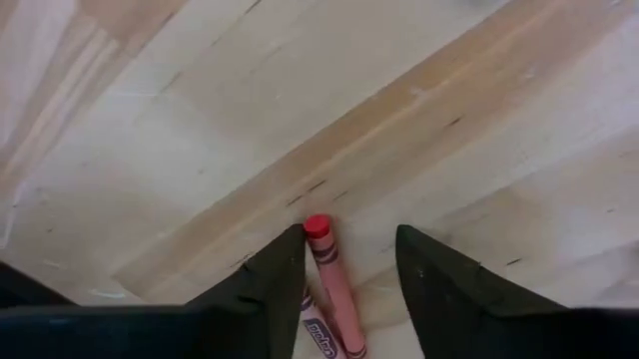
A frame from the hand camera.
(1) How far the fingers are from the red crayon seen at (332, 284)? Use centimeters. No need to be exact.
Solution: approx. 2 centimeters
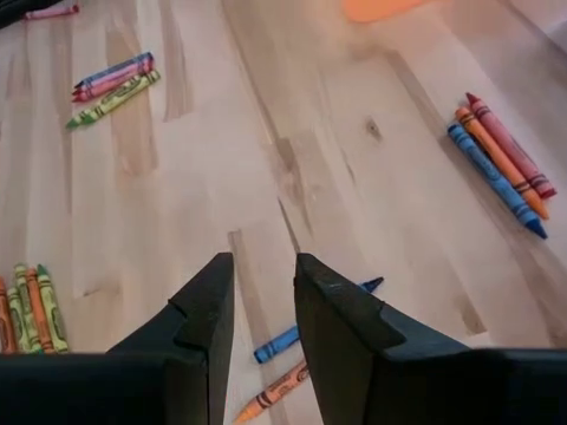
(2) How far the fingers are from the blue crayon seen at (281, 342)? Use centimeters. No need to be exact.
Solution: approx. 14 centimeters
